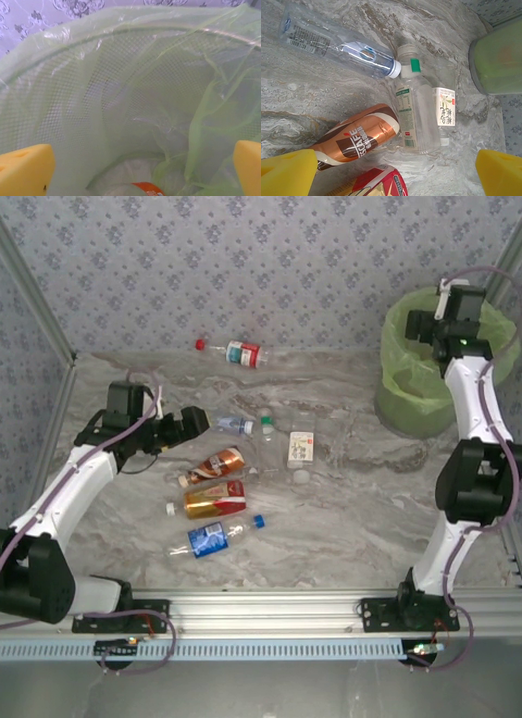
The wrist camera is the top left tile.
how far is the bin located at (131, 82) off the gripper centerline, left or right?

0.4 inches left

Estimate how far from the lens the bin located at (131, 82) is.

7.1 inches

